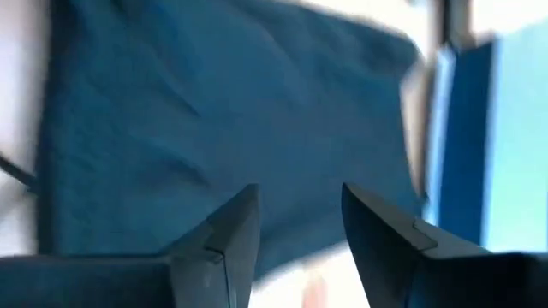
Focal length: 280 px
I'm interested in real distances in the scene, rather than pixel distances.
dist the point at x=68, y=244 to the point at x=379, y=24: 17.5 inches
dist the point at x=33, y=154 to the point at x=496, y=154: 19.8 inches
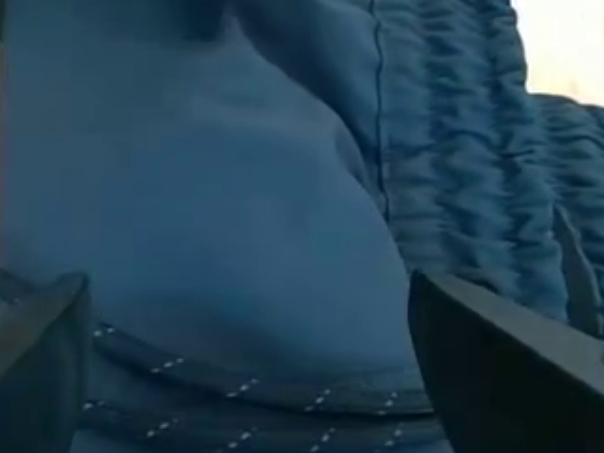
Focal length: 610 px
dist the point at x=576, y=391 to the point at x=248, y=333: 3.8 inches
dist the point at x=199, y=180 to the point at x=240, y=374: 2.1 inches
